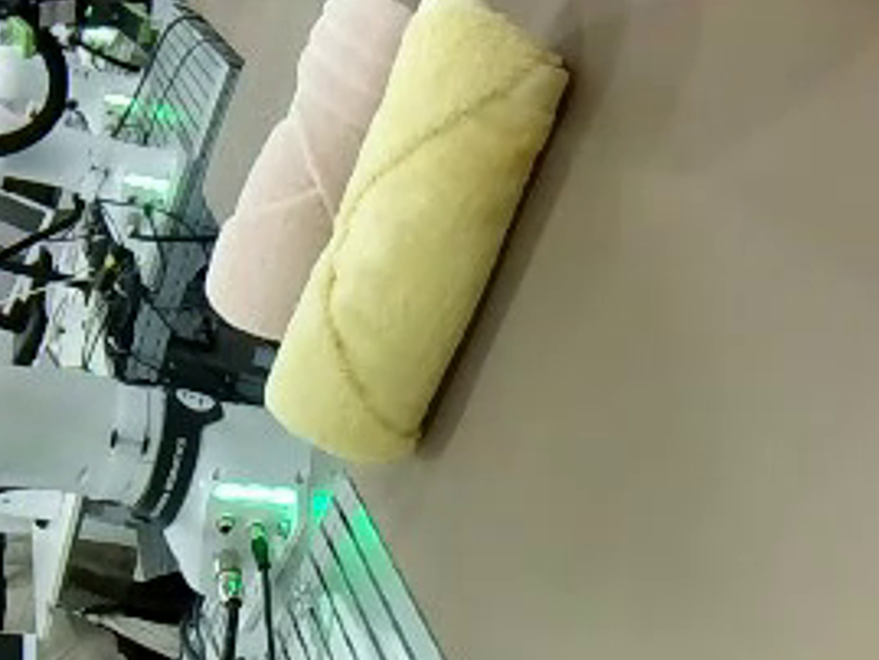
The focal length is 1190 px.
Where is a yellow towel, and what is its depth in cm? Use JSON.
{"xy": [465, 112], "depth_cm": 50.1}
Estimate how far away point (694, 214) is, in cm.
42.8
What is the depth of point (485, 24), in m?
0.50
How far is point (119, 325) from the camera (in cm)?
227.5
